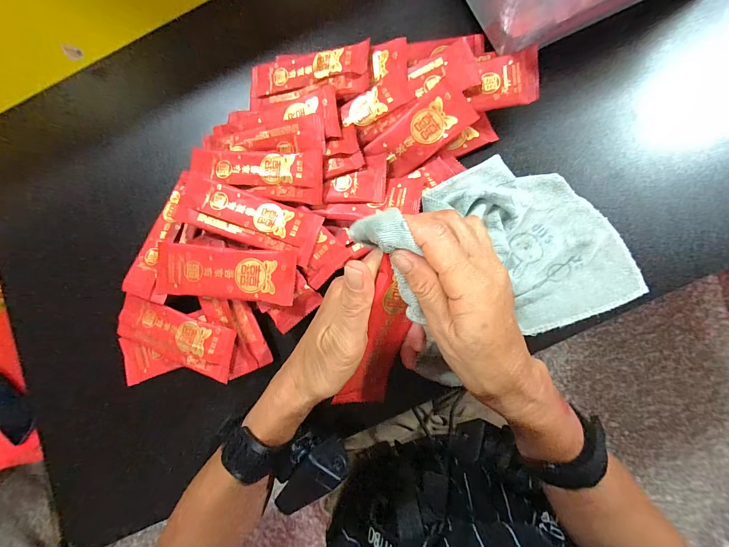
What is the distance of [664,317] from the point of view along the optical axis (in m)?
0.94

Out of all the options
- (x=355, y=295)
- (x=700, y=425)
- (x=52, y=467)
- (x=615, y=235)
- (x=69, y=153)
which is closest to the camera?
(x=355, y=295)

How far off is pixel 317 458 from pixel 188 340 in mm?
161

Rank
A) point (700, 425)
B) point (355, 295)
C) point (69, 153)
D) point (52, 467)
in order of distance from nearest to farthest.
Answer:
point (355, 295)
point (52, 467)
point (69, 153)
point (700, 425)

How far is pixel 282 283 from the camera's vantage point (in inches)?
11.13

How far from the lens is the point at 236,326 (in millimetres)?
296

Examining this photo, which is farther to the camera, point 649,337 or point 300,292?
point 649,337

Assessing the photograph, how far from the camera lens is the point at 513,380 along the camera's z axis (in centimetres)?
19.8

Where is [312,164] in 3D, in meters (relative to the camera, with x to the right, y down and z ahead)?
(-0.047, -0.099, 0.290)

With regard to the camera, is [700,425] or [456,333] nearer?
[456,333]

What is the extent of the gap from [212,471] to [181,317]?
0.14 metres

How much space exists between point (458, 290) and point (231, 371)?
0.23m

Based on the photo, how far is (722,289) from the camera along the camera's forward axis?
0.93 metres

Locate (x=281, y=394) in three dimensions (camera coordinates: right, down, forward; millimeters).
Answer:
(-58, 85, 222)

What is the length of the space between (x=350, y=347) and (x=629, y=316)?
3.598ft

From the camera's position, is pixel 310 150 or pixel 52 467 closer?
pixel 310 150

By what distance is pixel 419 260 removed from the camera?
202 millimetres

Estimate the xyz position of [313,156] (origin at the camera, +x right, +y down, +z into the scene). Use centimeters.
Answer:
(-4.6, -10.6, 29.0)

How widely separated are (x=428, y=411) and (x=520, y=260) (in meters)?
0.27

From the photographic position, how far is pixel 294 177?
291mm

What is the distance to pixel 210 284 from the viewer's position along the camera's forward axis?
292 mm

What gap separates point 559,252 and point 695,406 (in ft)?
3.52

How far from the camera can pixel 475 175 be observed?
29.0 centimetres
